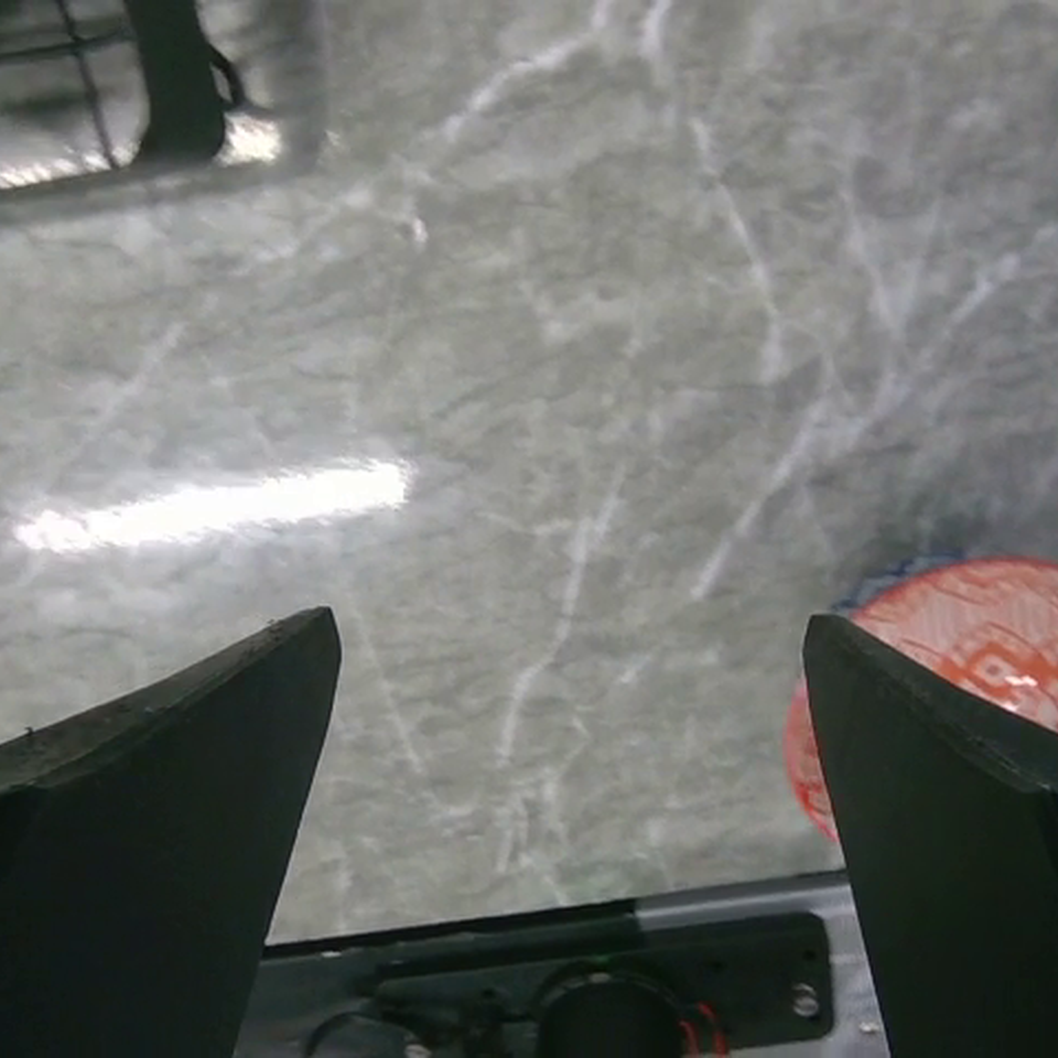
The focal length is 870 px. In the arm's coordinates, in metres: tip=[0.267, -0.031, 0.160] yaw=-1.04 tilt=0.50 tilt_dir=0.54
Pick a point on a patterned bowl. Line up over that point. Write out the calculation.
Patterned bowl: at (1028, 633)
Where the gripper would land: (586, 414)
Error right in the picture ≈ 0.155 m
Error up in the picture ≈ -0.075 m
Picture right, in the arm's axes = (cos(yaw), sin(yaw)) = (cos(-1.04), sin(-1.04)) = (0.506, -0.862)
Picture up, in the arm's axes = (-sin(yaw), cos(yaw)) = (0.862, 0.506)
Move = error right × picture right + error up × picture up = 0.155 × (0.506, -0.862) + (-0.075) × (0.862, 0.506) = (0.014, -0.172) m
Goal = tip + move = (0.267, -0.031) + (0.014, -0.172) = (0.281, -0.203) m
Length of the move = √(0.014² + (-0.172)²) = 0.173 m
Lined up already (within 0.02 m)? 0.173 ≥ 0.02, so no
